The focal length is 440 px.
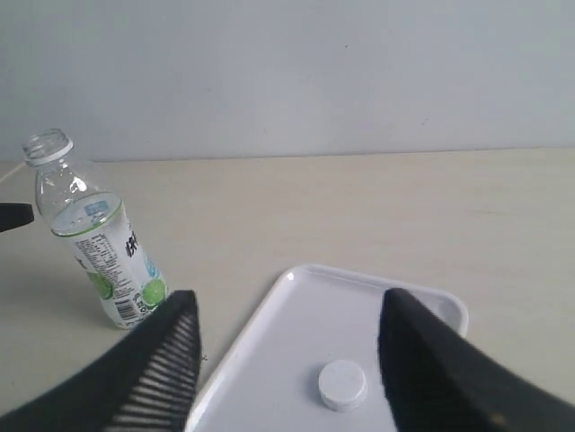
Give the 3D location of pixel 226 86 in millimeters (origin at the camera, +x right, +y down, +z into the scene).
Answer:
(-92, -175, 685)

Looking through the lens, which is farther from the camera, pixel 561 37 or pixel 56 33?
pixel 56 33

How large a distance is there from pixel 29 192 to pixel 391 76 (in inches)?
27.10

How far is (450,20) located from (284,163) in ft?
1.014

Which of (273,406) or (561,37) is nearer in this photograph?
(273,406)

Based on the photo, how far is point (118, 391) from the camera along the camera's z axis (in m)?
0.072

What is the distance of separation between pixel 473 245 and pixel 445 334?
1.386 ft

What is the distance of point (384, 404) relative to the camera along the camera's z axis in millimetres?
94

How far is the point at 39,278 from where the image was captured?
61.2cm

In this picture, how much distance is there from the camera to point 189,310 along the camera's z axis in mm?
102

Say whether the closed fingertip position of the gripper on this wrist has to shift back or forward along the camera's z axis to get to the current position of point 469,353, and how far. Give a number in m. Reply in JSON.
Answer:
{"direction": "back", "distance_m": 0.036}

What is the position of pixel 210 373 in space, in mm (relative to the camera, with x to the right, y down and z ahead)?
(-17, 40, 102)

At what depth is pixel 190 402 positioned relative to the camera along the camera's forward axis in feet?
0.280

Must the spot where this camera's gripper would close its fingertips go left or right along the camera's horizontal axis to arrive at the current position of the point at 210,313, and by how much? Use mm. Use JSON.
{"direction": "left", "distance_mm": 19}

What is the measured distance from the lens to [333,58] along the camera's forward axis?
1.972 ft

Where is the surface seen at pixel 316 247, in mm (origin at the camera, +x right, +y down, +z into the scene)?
(36, 56, 531)

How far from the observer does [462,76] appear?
565 mm

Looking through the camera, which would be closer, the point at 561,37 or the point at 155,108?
the point at 561,37

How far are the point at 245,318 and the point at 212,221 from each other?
0.193 meters

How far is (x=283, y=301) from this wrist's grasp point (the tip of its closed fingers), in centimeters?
35.5

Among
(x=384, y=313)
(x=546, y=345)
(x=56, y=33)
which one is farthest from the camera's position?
(x=56, y=33)

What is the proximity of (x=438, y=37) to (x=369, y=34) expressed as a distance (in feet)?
0.275

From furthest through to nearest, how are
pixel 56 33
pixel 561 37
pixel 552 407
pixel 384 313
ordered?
pixel 56 33, pixel 561 37, pixel 384 313, pixel 552 407

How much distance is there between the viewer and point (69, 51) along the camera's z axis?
0.738m

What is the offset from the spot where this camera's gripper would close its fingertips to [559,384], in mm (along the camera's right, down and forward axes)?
(207, 107, 221)

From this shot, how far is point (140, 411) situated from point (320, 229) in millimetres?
493

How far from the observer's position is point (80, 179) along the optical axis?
15.59 inches
